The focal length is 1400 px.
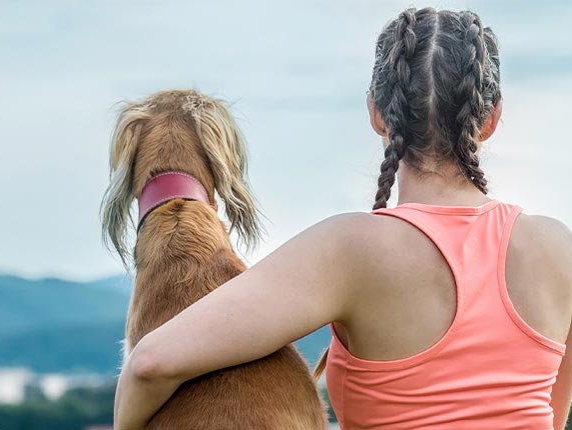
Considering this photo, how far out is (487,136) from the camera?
3128mm

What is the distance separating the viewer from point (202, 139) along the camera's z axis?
13.8 feet

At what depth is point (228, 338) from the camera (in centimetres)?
280

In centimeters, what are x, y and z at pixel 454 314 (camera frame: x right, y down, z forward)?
(34, 20, 283)

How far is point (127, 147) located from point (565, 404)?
158 centimetres

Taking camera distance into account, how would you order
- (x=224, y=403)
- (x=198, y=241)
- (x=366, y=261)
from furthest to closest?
(x=198, y=241) > (x=224, y=403) > (x=366, y=261)

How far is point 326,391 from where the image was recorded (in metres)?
3.19

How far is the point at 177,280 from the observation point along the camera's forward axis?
379cm

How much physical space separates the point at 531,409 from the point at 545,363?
10cm

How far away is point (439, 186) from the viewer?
296 cm

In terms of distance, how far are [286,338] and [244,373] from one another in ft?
1.87

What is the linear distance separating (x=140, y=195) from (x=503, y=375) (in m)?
1.62

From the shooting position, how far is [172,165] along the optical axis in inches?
164

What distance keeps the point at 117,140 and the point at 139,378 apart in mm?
1504

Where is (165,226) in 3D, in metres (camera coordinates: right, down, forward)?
(-0.34, 0.03, 3.97)

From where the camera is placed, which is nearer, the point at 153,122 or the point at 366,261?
the point at 366,261

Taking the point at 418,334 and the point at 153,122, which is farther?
the point at 153,122

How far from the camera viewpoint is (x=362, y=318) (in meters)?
2.84

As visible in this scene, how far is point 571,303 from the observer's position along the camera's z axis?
307 cm

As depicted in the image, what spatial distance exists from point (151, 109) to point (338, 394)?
1.58m

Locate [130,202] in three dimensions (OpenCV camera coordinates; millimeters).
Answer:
(-469, -38, 4217)

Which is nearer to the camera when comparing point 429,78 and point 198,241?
point 429,78

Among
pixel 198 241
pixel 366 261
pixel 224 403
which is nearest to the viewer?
pixel 366 261
